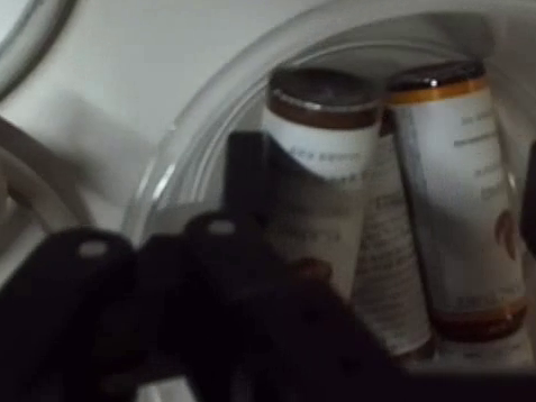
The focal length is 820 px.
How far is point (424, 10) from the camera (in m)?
0.21
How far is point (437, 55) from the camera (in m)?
0.21
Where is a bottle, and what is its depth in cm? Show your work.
Position in the image: (439, 97)
Edges: (433, 64), (488, 342)
Apparent size = √((488 - 433)² + (342 - 64)²) = 283 px
True size ≈ 6.0 cm
Depth = focal length · true size / apparent size = 820 · 6.0 / 283 = 17.4 cm
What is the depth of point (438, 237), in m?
0.18
